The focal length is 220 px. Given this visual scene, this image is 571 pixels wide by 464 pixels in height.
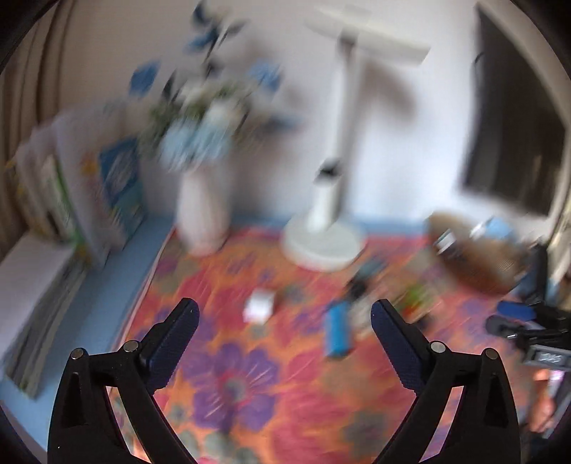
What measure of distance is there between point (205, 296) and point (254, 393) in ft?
0.51

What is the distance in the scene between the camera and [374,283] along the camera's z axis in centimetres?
31.6

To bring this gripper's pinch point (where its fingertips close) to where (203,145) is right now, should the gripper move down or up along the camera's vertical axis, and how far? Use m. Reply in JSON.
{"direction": "up", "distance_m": 0.160}

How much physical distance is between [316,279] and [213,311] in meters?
0.17

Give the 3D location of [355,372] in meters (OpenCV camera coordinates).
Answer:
(0.085, 0.158, 0.215)

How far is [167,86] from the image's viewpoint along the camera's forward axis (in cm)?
26.3

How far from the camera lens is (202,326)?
0.822 feet

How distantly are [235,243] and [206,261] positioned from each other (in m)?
0.07

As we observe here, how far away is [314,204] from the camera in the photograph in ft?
1.37

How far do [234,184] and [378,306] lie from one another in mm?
426

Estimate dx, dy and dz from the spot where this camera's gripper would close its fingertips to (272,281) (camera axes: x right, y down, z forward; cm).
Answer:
(-1.6, 3.1, 20.2)

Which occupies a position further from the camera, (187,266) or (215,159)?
(187,266)

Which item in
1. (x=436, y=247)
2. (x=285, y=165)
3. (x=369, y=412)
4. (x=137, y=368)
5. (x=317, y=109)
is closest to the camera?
(x=137, y=368)

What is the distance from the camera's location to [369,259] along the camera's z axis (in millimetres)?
392

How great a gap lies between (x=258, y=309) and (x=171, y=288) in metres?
0.14

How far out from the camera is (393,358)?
2.95 inches

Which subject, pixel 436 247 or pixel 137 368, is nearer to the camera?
pixel 137 368

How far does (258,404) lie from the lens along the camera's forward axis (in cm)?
18.0

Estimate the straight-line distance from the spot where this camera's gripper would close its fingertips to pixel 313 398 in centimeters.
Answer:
15.2

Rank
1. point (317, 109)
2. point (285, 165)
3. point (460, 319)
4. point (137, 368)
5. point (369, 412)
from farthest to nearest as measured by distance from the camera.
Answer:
point (285, 165) > point (317, 109) > point (460, 319) > point (369, 412) > point (137, 368)

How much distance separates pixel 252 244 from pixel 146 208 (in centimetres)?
31.1

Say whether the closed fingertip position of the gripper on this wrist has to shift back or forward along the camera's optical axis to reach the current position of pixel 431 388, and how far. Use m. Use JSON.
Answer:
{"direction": "back", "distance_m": 0.088}

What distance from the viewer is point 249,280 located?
329mm

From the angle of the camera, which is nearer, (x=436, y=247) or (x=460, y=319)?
(x=460, y=319)

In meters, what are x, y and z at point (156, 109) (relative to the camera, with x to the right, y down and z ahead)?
(-0.217, -0.222, 0.282)

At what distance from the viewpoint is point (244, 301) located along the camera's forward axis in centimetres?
29.6

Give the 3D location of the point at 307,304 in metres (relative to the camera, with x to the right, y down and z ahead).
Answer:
(0.035, 0.094, 0.301)
